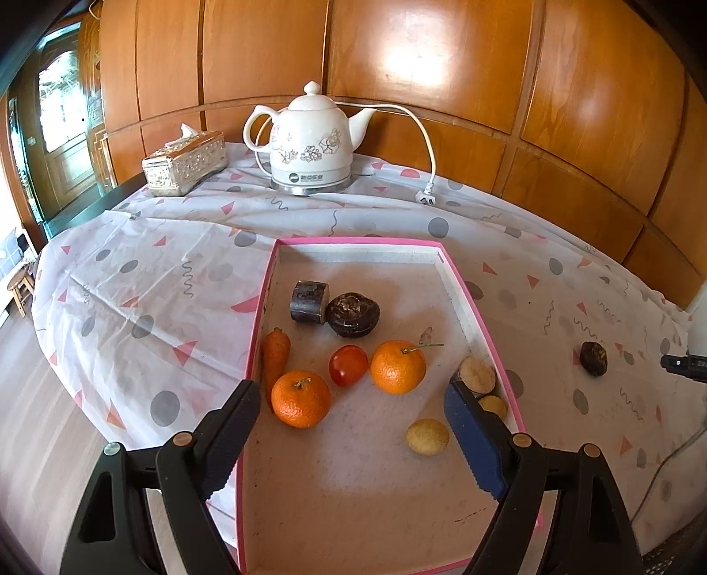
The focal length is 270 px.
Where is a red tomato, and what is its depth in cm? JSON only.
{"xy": [347, 364], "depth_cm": 19.0}
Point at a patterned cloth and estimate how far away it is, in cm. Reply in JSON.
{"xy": [146, 298], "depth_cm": 24.9}
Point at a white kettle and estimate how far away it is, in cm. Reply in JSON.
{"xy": [313, 144], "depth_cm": 36.9}
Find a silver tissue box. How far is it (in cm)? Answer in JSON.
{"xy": [182, 162], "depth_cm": 40.5}
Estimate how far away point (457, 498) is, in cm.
14.4
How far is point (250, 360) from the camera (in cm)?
17.9
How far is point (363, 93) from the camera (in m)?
0.414
